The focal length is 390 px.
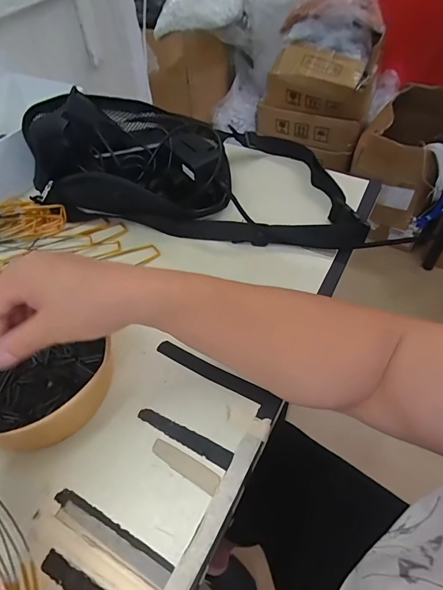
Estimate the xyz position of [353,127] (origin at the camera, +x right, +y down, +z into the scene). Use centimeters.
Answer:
(47.3, -60.3, 138.5)

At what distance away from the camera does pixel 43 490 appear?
297 mm

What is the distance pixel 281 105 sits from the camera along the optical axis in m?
1.401

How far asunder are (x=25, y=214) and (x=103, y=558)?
0.391m

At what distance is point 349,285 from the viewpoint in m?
1.424

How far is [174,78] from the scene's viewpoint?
4.663 ft

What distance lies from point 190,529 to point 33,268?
0.703 ft

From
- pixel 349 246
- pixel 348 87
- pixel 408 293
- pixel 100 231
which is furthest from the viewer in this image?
pixel 408 293

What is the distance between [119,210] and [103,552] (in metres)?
0.366

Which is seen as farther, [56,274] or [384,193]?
[384,193]

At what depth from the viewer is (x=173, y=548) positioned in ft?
0.887

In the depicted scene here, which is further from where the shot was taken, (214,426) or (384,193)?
(384,193)

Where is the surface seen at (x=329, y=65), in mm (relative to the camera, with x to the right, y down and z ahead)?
(353, -752, 1264)

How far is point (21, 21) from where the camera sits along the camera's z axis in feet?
1.974

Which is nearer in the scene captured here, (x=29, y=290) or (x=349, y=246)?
(x=29, y=290)

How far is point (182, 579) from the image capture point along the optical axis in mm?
259

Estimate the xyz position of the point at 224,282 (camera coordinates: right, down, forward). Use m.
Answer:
(0.003, -0.010, 0.310)

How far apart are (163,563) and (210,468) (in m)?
0.069

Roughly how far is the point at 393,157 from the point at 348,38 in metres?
0.439

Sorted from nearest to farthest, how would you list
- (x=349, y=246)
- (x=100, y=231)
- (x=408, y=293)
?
1. (x=349, y=246)
2. (x=100, y=231)
3. (x=408, y=293)

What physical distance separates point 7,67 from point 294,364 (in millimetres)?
651

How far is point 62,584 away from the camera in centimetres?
26.0

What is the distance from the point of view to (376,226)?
1484 mm
